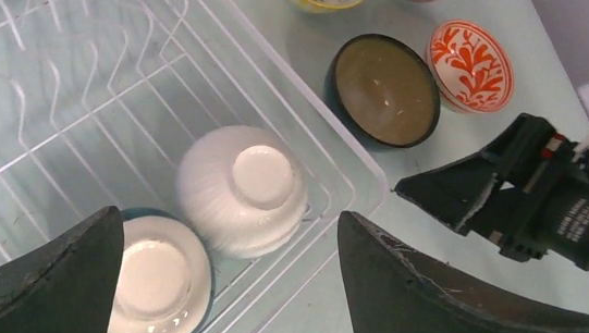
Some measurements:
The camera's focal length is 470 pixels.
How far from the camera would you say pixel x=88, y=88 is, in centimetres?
41.2

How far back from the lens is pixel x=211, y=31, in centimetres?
48.8

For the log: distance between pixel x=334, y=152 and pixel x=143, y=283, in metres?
0.267

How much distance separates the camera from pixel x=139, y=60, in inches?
17.4

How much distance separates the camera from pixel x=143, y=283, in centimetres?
30.3

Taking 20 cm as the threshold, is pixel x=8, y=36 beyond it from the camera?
Yes.

